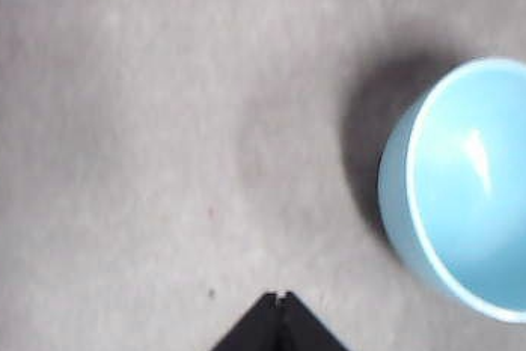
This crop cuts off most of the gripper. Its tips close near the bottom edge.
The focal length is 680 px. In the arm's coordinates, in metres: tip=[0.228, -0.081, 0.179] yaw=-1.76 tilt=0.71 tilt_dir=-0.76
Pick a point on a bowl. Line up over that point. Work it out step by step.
Bowl: pixel (498, 189)
Going straight down, the gripper lands at: (99, 339)
Gap right in the image: about 0.209 m
Gap up in the image: about 0.078 m
Image right, in the arm's axes = (cos(yaw), sin(yaw)) = (cos(-1.76), sin(-1.76)) = (-0.188, -0.982)
Image up, in the arm's axes = (-sin(yaw), cos(yaw)) = (0.982, -0.188)
Move = gap right * image right + gap up * image up = 0.209 * (-0.188, -0.982) + 0.078 * (0.982, -0.188) = (0.037, -0.220) m
Target = tip + move = (0.228, -0.081) + (0.037, -0.220) = (0.265, -0.301) m
Length of the move = sqrt(0.037^2 + (-0.220)^2) = 0.223 m
Already lined up (within 0.02 m)? 0.223 >= 0.02, so no
